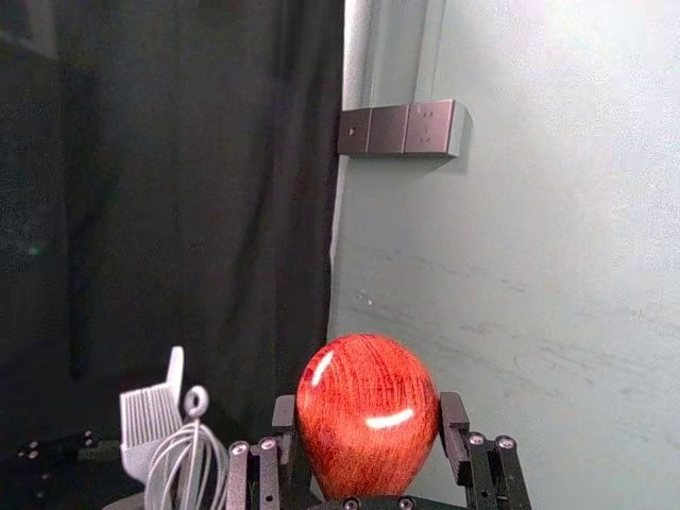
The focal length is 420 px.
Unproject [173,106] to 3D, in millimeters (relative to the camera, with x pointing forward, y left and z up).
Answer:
(740, 295, 266)

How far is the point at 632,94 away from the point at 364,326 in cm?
59.3

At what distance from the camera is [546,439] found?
24.35 inches

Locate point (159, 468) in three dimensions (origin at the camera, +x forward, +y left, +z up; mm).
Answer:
(235, 101, -120)

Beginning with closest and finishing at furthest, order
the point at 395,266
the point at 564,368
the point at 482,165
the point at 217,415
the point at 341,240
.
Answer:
the point at 564,368
the point at 482,165
the point at 217,415
the point at 395,266
the point at 341,240

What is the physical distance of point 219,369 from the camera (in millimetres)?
897

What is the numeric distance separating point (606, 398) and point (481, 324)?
0.197 metres

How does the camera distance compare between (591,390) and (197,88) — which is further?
(197,88)

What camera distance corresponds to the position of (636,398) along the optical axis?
1.763 ft

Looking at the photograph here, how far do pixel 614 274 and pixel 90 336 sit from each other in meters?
0.846

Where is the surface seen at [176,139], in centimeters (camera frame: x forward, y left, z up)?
(75.5, 29.4, 21.1)

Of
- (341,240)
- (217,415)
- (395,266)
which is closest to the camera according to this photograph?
(217,415)

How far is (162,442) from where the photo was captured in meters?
0.251

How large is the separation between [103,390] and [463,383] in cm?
62.8

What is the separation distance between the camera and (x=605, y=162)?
560 mm

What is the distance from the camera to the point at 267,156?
33.22 inches

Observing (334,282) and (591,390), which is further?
(334,282)

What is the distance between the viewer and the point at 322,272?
912 mm

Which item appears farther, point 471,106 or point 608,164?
point 471,106

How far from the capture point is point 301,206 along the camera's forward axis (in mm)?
884

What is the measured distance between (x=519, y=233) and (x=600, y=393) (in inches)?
9.84

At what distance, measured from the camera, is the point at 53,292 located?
0.685 metres

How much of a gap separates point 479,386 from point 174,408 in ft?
1.843
